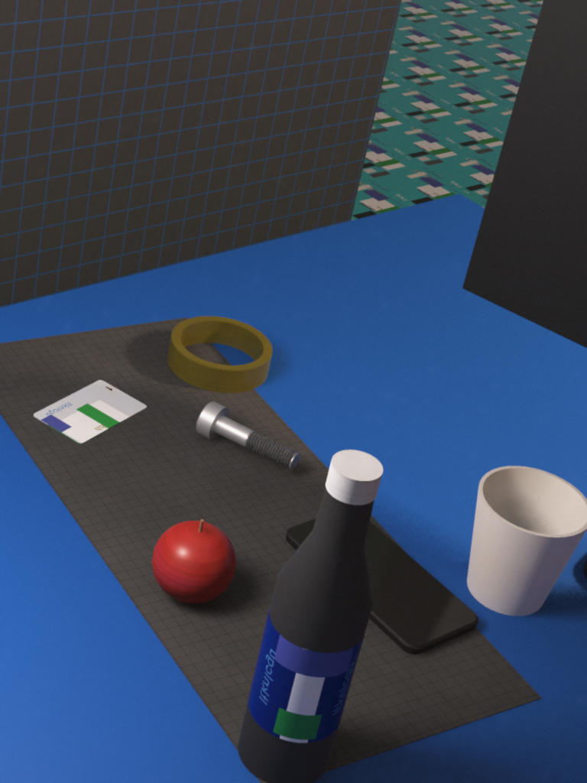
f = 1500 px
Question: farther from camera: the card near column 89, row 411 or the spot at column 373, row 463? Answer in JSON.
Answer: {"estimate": "card near column 89, row 411"}

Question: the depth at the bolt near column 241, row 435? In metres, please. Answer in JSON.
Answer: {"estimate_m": 1.238}

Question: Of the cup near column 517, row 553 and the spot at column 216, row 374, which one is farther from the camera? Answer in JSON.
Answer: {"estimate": "spot at column 216, row 374"}

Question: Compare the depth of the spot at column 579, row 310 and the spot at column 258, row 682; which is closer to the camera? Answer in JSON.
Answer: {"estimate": "spot at column 258, row 682"}

